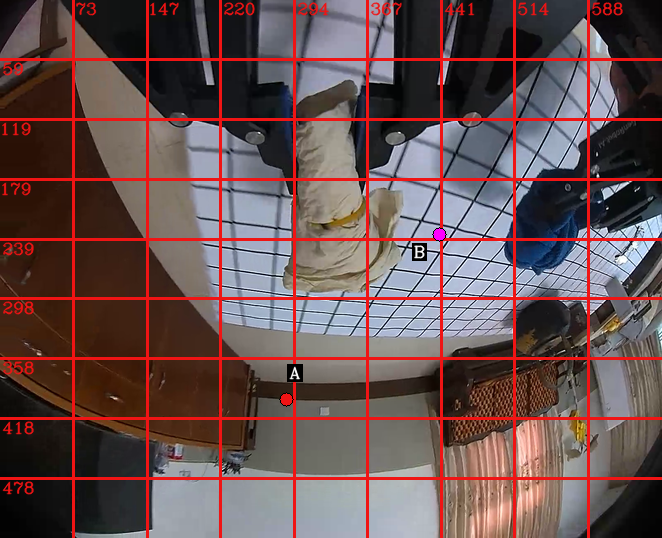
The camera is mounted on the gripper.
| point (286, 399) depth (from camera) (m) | 2.2 |
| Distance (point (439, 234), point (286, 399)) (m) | 2.5 |
